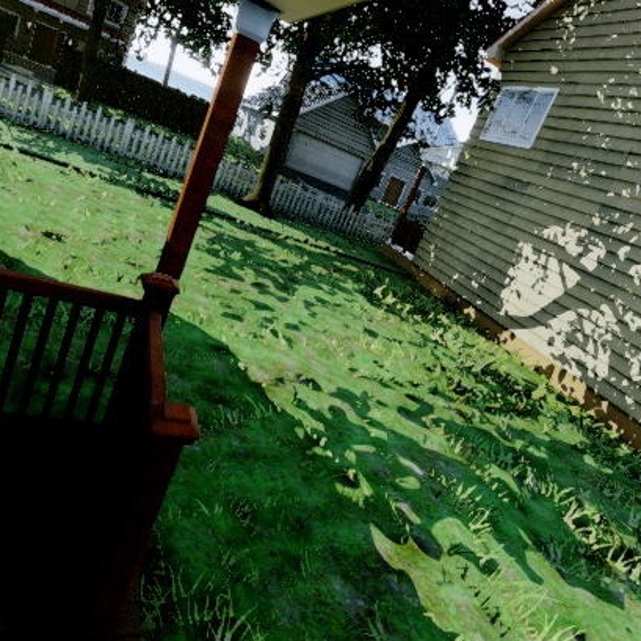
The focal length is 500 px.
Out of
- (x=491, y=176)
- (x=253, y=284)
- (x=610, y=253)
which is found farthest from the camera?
(x=491, y=176)

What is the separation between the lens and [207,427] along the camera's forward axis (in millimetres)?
4093

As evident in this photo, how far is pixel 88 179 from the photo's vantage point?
32.1 feet

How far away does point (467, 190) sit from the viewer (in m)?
12.6

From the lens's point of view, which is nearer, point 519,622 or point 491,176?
point 519,622

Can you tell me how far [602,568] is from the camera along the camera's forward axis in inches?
172

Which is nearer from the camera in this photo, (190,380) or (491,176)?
(190,380)

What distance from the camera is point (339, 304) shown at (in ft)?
28.5

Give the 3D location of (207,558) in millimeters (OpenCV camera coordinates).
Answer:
(-627, 1330, 2979)

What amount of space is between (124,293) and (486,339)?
7456 mm

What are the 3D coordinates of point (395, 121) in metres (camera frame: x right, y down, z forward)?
(2.94, -7.72, 18.69)

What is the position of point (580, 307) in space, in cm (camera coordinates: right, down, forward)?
(481, -26, 902)

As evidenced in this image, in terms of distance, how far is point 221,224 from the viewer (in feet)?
35.6

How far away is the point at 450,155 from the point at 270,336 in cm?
996

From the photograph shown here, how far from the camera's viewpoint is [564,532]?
15.4 feet

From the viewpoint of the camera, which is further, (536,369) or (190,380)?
(536,369)

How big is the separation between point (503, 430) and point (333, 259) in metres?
6.74

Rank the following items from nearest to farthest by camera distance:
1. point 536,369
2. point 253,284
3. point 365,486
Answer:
point 365,486 → point 253,284 → point 536,369

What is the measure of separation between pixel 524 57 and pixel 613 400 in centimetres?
857

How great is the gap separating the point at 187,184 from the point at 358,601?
262 centimetres

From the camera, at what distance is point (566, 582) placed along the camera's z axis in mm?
4026

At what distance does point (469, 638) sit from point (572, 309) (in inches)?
292

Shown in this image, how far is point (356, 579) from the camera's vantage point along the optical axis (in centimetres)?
325
